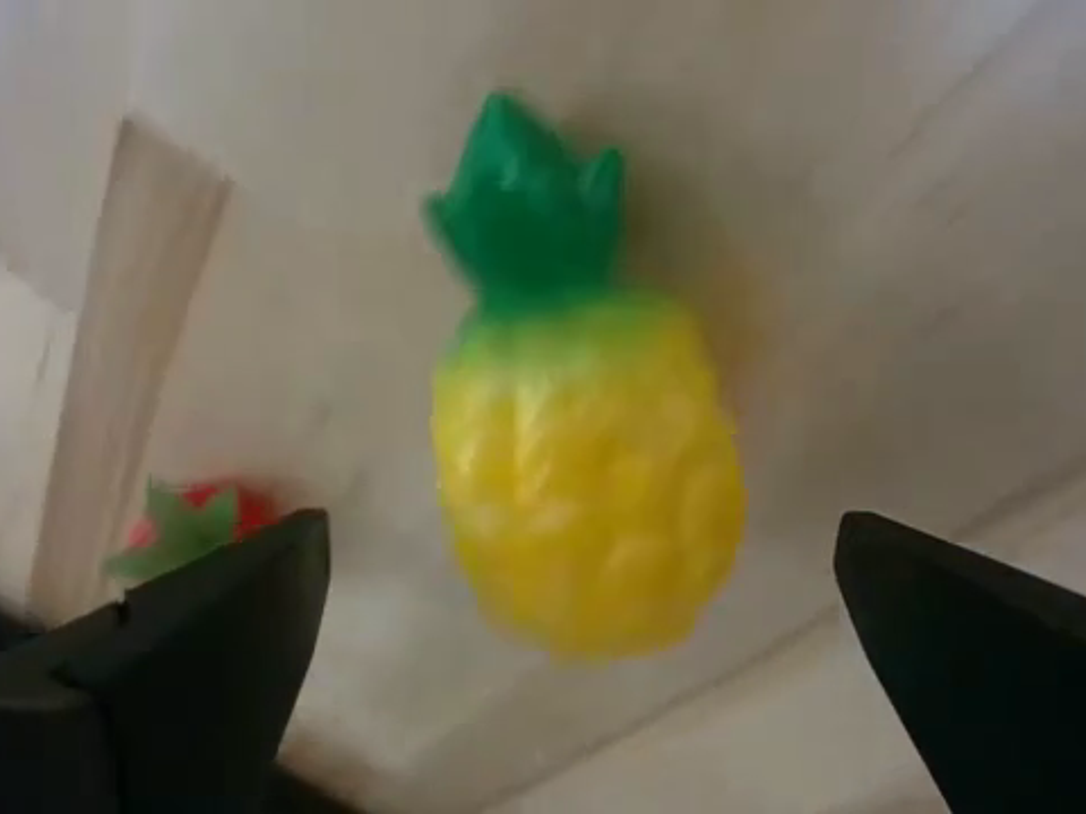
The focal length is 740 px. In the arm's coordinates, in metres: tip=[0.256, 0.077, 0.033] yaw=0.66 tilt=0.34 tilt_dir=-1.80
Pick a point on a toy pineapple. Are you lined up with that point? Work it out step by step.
Toy pineapple: pixel (582, 482)
Going straight down, the gripper lands at: (587, 542)
Error right in the picture ~ -0.001 m
Error up in the picture ~ 0.012 m
Picture right, in the arm's axes = (cos(yaw), sin(yaw)) = (cos(0.66), sin(0.66)) = (0.790, 0.613)
Picture up, in the arm's axes = (-sin(yaw), cos(yaw)) = (-0.613, 0.790)
Move = error right * picture right + error up * picture up = -0.001 * (0.790, 0.613) + 0.012 * (-0.613, 0.790) = (-0.008, 0.009) m
Target = tip + move = (0.256, 0.077) + (-0.008, 0.009) = (0.248, 0.086) m
Distance to move = sqrt((-0.008)**2 + 0.009**2) = 0.012 m
Lined up (within 0.02 m)? 0.012 < 0.02, so yes
